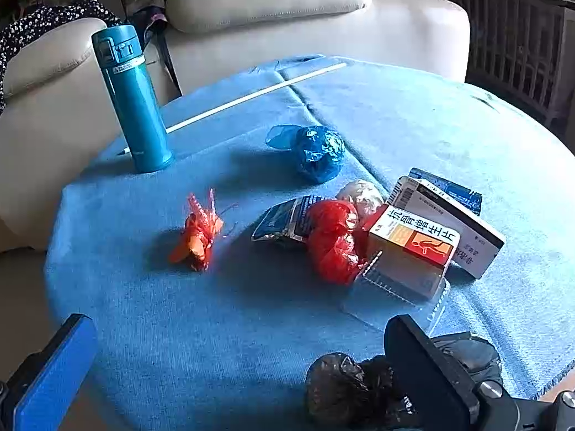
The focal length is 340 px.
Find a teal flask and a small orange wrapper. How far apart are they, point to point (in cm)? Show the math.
Teal flask: pixel (132, 97), depth ≈ 49.6 cm
Small orange wrapper: pixel (198, 235), depth ≈ 38.2 cm
Gap in the image plane ≈ 24.6 cm
Depth gap = 49.6 - 38.2 = 11.4 cm
Straight-line distance = √(gap in the image plane² + depth gap²) = √(24.6² + 11.4²) = 27.1 cm
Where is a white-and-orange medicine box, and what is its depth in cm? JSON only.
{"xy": [413, 251], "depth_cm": 26.6}
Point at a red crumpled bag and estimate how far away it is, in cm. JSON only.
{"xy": [330, 240], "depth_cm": 31.3}
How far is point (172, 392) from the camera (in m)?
0.26
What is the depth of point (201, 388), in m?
0.26
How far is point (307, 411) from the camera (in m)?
0.23
